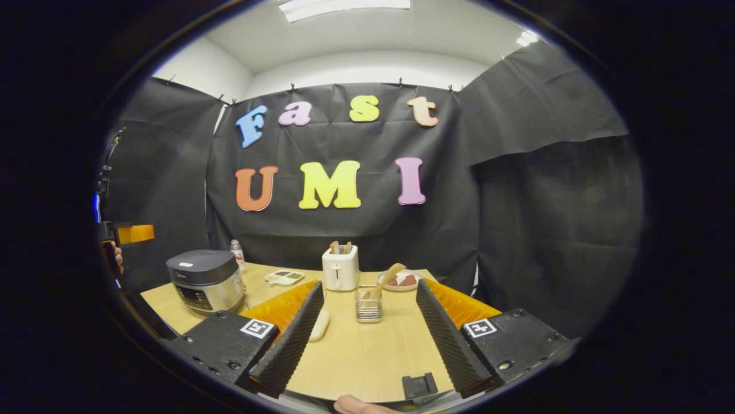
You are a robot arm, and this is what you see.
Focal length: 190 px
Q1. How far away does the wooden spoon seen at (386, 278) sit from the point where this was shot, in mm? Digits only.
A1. 494

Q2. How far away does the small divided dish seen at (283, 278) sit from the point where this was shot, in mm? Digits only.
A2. 745

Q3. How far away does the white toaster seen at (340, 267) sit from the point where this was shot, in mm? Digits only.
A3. 656

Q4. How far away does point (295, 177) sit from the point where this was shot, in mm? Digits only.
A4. 1039

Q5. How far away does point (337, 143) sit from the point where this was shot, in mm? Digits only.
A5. 1057

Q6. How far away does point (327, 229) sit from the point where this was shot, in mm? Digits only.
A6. 1029

